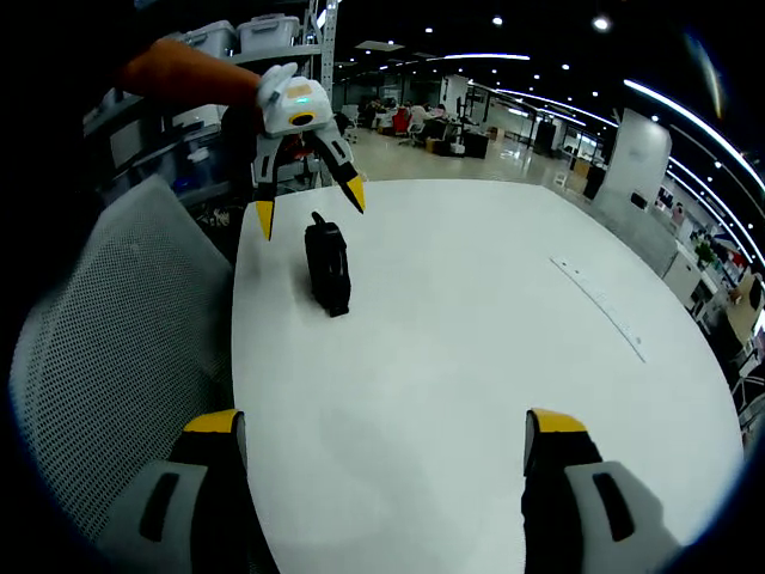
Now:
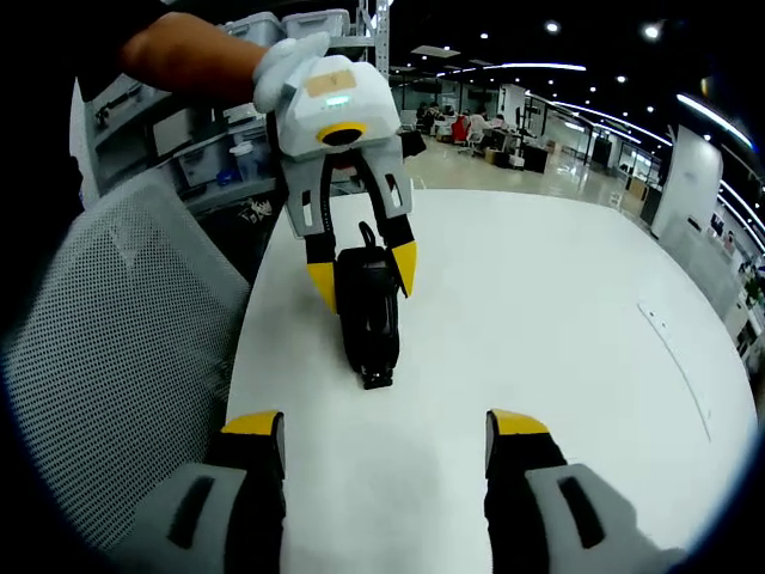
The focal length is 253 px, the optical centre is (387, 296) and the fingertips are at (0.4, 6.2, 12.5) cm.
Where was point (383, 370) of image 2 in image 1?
[340, 305]
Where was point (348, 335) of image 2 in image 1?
[316, 283]
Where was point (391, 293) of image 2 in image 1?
[342, 248]
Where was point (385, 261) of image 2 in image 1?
[337, 230]
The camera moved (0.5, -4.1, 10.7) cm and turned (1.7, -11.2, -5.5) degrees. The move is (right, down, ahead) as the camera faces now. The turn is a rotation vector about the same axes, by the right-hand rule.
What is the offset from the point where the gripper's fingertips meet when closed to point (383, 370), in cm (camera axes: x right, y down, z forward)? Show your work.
Same point in image 1: (340, 305)
Lens distortion: small
Corrected for the turn = (340, 305) rotated by (-1.7, 11.2, 5.5) degrees = (389, 310)
Shift in y = 310 - 370 = -60 px
Pixels from centre = 310 - 296 = 14 px
Depth = (focal length * move down - pixels from centre * move ahead) / shift = (253 * (-4.1) - 14 * 10.7) / (-60) = (-1037.3 - 149.8) / (-60) = -1187.1 / (-60) = 19.8 cm
Right of the camera ≈ -0.3 cm
Down from the camera ≈ 6.0 cm
Offset = (right, down, depth) - fingertips = (-0.3, 6.0, 19.8) - (0.4, 6.2, 12.5) = (-0.7, -0.2, 7.3) cm
Would closing now pinch that exact spot? no
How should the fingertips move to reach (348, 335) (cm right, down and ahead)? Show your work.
Same point in image 1: (316, 283)
Lens distortion: small
Corrected for the turn = (316, 283) rotated by (-1.7, 11.2, 5.5) degrees = (368, 287)
Shift in y = 287 - 335 = -48 px
Pixels from centre = 287 - 296 = -9 px
Depth = (focal length * move down - pixels from centre * move ahead) / shift = (253 * (-4.1) - (-9) * 10.7) / (-48) = (-1037.3 - (-96.3)) / (-48) = -941 / (-48) = 19.6 cm
Right of the camera = (x - centre x) * depth / focal length = (348 - 387) * 19.6 / 253 = -3.0 cm
Down from the camera = (y - centre y) * depth / focal length = (335 - 296) * 19.6 / 253 = 3.0 cm
Offset = (right, down, depth) - fingertips = (-3.0, 3.0, 19.6) - (0.4, 6.2, 12.5) = (-3.4, -3.2, 7.1) cm
Would closing now pinch that exact spot? no
